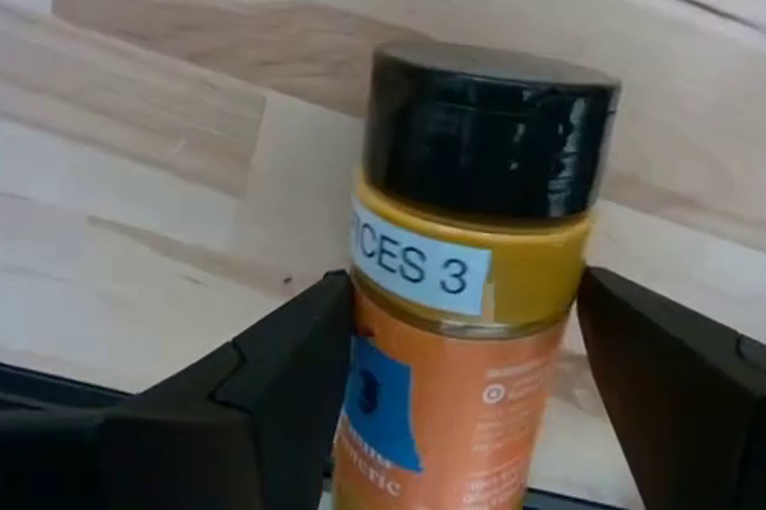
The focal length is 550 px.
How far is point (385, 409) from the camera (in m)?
0.101
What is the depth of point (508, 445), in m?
0.105
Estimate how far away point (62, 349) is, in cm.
14.5
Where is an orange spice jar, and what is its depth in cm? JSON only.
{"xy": [470, 244], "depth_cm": 8.7}
